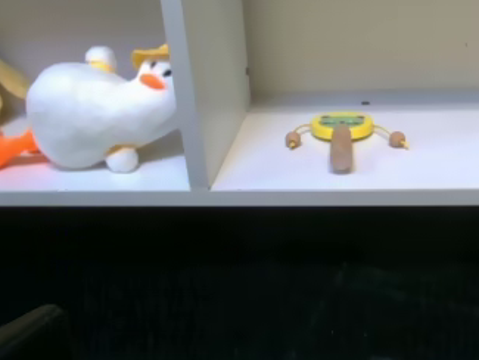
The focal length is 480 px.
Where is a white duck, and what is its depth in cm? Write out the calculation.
Pixel: (102, 114)
Opposite edges: (70, 64), (70, 167)
Size in the image = 167 - 64 = 103 px
True size ~ 7.3 cm
Depth = focal length * true size / size in the image = 480 * 7.3 / 103 = 34.0 cm
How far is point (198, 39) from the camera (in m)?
0.30
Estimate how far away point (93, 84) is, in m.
0.33
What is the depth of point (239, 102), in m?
0.41
